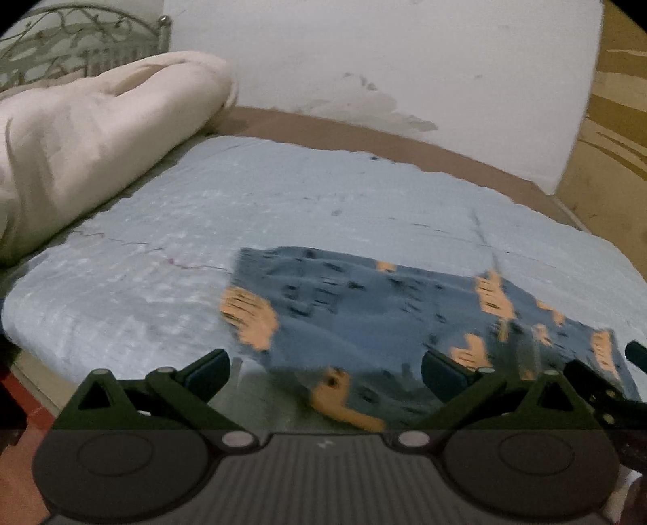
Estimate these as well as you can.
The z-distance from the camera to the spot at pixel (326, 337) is 7.5 inches.
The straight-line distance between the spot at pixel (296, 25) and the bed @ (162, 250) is 54.6 inches.
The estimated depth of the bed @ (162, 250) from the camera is 11.0 inches.
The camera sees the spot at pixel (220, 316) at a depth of 8.3 inches.
